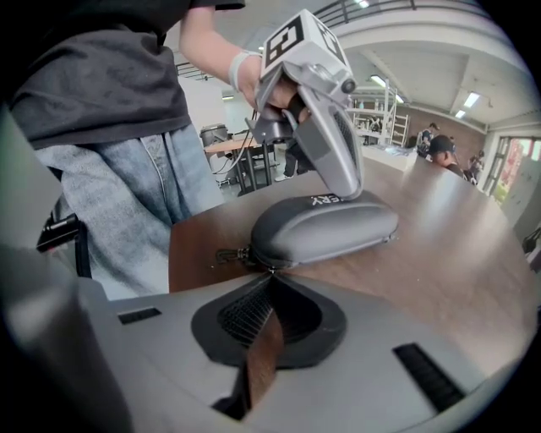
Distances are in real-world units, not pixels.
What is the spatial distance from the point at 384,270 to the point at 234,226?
0.682 feet

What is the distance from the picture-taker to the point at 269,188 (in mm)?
267

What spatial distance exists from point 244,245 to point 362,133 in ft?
9.927

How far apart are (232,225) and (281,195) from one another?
0.107 m

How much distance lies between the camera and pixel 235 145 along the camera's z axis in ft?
3.931

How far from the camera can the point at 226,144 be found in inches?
54.29

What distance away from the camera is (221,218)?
0.211 m

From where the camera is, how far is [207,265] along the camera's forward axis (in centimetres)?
14.5

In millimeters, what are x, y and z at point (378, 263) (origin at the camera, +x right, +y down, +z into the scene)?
(122, 60, 116)

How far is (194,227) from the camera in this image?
0.662 ft

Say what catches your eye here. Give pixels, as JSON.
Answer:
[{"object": "dark grey glasses case", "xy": [325, 227]}, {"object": "brown table", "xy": [473, 254]}]

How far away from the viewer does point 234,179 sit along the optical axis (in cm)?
226.1

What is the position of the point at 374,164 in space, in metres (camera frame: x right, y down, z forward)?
(0.328, -0.150, 0.330)

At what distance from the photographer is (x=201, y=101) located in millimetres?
2447
